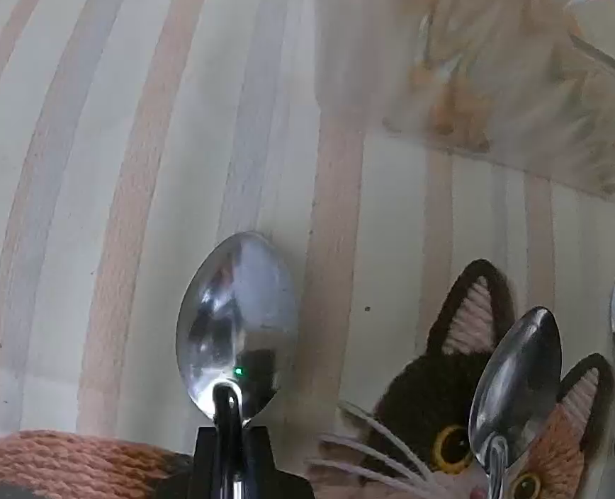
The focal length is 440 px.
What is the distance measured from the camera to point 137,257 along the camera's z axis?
4.85 inches

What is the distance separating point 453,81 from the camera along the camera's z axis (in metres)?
0.157

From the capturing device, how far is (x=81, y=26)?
14.1 cm

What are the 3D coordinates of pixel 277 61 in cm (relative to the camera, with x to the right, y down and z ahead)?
(-0.8, -6.8, 14.7)

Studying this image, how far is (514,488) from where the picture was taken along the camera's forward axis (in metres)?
0.124

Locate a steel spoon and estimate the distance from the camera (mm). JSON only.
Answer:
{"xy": [237, 319], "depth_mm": 111}

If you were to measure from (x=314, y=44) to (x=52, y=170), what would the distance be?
10.3cm

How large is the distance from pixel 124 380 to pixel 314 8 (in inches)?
6.03

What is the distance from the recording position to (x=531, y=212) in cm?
15.0

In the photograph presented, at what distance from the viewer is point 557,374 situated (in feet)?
0.387

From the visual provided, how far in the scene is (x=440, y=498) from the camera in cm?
11.9

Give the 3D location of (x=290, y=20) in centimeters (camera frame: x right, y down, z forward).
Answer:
(-0.3, -9.0, 15.3)

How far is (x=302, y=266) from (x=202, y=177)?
4.1 cm

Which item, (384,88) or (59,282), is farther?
(384,88)

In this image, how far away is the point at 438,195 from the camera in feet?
0.472

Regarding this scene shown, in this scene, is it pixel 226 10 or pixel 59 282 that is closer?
pixel 59 282

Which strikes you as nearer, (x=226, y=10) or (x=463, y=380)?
(x=463, y=380)

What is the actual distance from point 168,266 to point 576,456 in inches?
6.43
